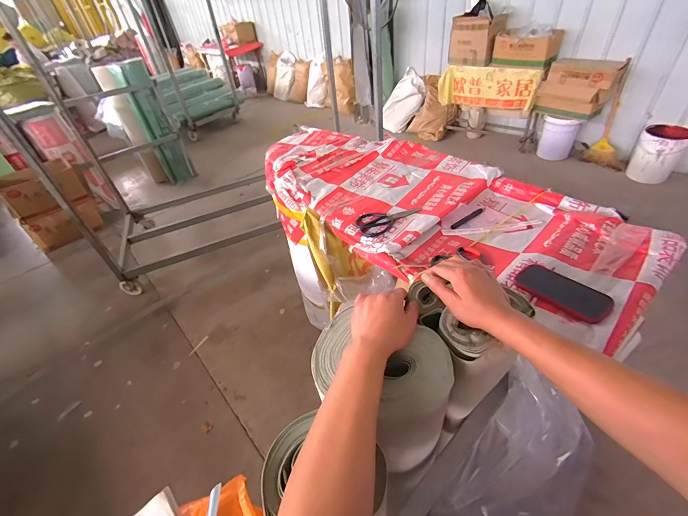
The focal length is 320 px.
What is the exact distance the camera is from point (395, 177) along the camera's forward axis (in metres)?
1.110

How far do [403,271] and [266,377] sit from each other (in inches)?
46.52

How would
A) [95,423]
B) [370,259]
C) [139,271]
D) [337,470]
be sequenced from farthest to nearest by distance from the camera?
1. [139,271]
2. [95,423]
3. [370,259]
4. [337,470]

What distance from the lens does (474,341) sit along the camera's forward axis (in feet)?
1.444

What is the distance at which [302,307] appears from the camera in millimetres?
1984

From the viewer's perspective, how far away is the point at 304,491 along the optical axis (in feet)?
0.934

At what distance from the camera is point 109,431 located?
5.103 feet

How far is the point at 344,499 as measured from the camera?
28.7cm

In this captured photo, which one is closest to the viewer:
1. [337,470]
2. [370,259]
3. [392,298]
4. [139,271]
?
[337,470]

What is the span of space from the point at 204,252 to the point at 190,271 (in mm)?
162

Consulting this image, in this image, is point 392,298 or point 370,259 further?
point 370,259

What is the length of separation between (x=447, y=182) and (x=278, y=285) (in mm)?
1416

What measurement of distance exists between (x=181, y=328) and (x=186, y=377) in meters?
0.370

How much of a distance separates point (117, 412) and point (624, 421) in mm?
2007

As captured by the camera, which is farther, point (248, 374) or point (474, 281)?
point (248, 374)

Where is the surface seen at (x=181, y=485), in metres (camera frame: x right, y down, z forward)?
(-0.659, 0.922, 1.305)

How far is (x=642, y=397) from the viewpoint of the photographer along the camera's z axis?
0.324 metres

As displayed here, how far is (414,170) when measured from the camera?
1.135m

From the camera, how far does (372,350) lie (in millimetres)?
380

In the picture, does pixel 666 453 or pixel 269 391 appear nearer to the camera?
pixel 666 453

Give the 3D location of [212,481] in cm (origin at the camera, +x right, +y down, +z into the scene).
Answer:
(-53.9, 91.9, 132.3)

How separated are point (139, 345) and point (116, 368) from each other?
163 millimetres

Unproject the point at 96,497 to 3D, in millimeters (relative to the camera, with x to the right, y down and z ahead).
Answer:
(-1040, 1004, 1351)
